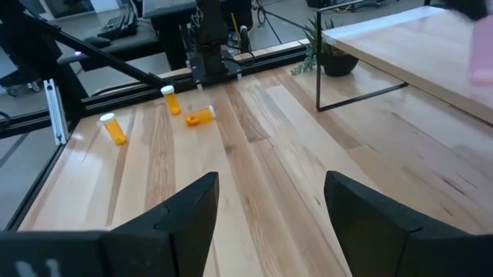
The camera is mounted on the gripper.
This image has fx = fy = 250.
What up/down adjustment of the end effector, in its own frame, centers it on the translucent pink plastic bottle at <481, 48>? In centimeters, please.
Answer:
The TCP, moving up or down in the tool frame to center on the translucent pink plastic bottle at <481, 48>, needs to go 5cm up.
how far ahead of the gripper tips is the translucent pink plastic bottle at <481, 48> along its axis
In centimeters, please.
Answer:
Roughly 10cm.
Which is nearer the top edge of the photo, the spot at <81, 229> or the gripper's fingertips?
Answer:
The gripper's fingertips are closer to the top edge than the spot at <81, 229>.
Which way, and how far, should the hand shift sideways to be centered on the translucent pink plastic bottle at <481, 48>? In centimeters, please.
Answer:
16cm to the right to line up with the translucent pink plastic bottle at <481, 48>.
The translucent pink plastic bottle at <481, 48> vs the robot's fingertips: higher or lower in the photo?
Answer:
The translucent pink plastic bottle at <481, 48> is higher in the photo.
